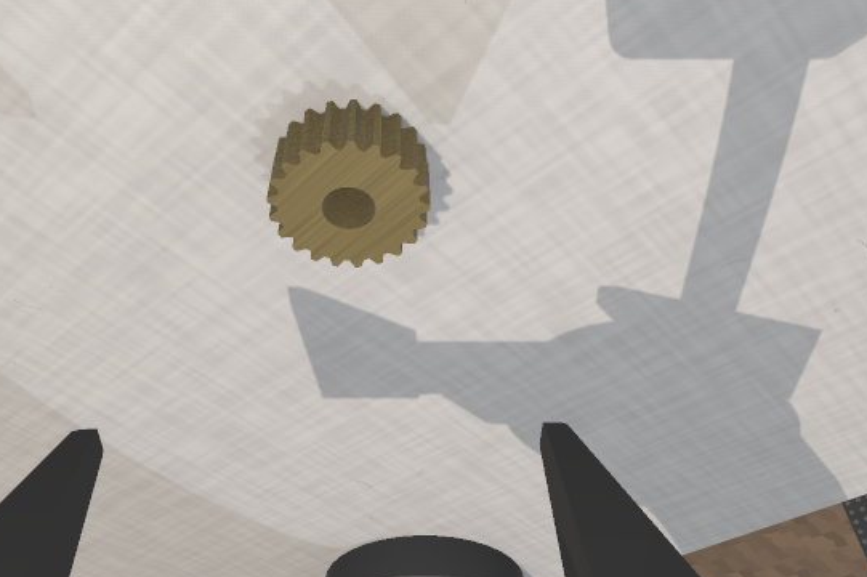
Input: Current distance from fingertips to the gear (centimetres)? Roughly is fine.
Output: 6
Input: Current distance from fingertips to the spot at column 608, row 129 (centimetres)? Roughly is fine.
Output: 10
